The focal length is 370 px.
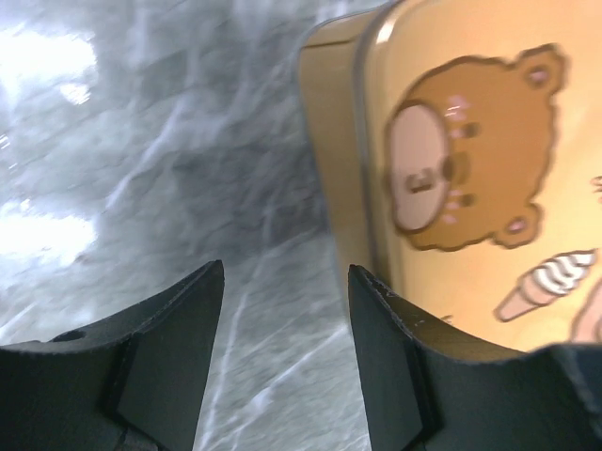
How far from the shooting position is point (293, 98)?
0.510 feet

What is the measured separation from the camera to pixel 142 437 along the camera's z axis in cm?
7.8

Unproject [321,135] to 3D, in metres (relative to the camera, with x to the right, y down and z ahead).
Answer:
(0.009, -0.038, 0.150)

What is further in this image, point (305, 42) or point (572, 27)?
point (305, 42)

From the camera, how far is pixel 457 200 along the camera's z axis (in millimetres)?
120

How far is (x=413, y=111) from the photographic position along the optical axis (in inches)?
4.20

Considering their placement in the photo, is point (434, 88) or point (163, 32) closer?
point (434, 88)

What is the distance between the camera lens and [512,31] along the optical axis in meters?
0.106

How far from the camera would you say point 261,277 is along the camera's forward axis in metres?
0.183

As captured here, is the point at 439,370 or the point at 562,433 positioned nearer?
the point at 562,433

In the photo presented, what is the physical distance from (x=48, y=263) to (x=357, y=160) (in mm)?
126

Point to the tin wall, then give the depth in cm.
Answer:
[333,140], 13.9 cm

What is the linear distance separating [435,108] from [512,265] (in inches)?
2.70

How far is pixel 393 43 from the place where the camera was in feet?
0.324

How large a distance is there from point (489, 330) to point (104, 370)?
13.8 cm

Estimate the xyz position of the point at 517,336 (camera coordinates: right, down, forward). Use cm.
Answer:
(9.0, 4.5, 15.0)

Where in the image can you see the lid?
[471, 169]

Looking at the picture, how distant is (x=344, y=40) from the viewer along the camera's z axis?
0.381ft

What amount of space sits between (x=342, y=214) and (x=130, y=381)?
0.109 meters
